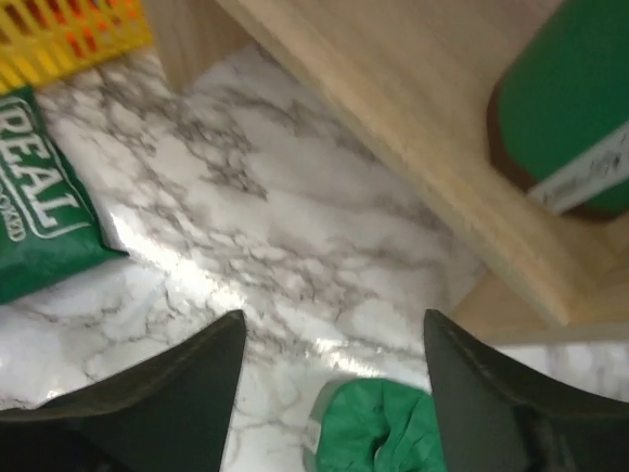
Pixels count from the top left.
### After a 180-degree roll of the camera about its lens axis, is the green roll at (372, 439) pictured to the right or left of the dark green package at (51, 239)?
left

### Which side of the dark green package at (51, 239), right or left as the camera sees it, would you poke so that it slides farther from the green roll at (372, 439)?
right

